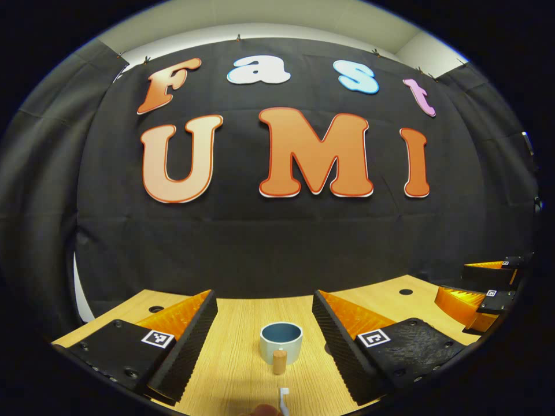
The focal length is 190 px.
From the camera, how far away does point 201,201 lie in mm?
505

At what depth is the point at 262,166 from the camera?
1.685 ft

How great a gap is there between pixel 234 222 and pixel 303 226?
202 millimetres

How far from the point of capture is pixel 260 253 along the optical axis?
52.6 cm

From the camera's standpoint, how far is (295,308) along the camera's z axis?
0.495 metres

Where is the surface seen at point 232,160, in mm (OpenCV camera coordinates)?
(-127, -155, 506)

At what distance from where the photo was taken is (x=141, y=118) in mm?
473

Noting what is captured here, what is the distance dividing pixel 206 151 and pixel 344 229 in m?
0.498

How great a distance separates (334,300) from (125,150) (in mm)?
763

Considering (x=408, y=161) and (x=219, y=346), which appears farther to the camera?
(x=408, y=161)

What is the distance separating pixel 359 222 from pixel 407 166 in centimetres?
32.6

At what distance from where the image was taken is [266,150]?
513 millimetres

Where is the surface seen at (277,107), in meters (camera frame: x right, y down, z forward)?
(0.004, -0.367, 0.511)

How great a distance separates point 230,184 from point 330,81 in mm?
584

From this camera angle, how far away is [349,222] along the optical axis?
549mm

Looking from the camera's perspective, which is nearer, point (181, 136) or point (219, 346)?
point (219, 346)

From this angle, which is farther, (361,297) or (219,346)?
(361,297)

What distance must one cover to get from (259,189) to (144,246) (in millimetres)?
446

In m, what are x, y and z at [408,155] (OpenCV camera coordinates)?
(0.510, -0.237, 0.558)

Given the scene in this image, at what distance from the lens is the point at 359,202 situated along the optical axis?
1.806ft

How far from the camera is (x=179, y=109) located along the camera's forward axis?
0.484m
